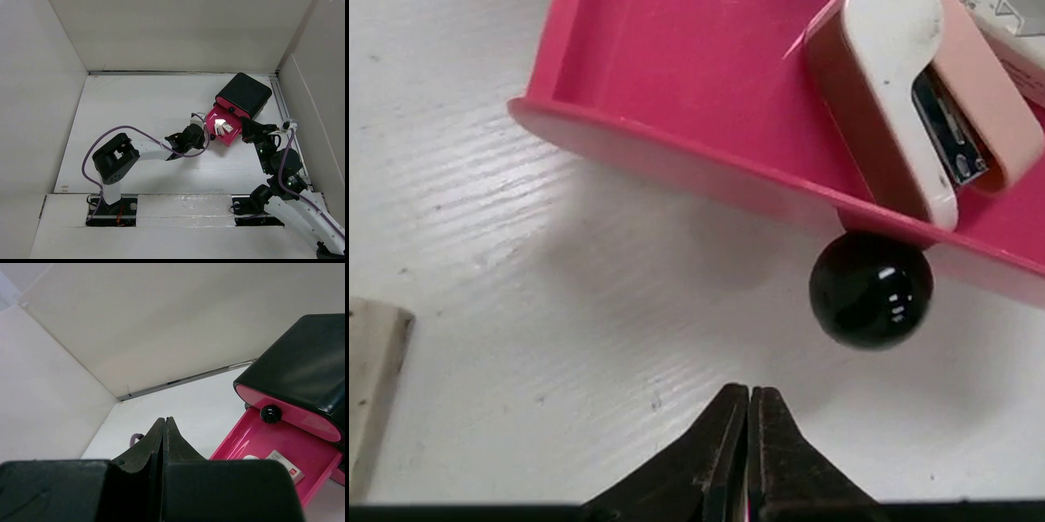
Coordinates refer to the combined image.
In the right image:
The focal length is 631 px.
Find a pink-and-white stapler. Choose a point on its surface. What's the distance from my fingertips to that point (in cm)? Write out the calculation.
Where the fingertips would meet: pixel (750, 397), depth ≈ 14.9 cm
Pink-and-white stapler: pixel (917, 85), depth ≈ 15.1 cm
Ahead = object depth - fingertip depth = 15.1 - 14.9 = 0.2 cm
Right of the fingertips ≈ 4.0 cm
Down from the fingertips ≈ -7.5 cm
Total distance = √(ahead² + right² + down²) = √(0.2² + 4.0² + (-7.5)²) = 8.5 cm
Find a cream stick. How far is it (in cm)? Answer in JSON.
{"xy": [356, 399], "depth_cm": 15.6}
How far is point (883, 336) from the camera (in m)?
0.153
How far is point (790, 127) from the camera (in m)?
0.166
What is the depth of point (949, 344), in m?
0.237
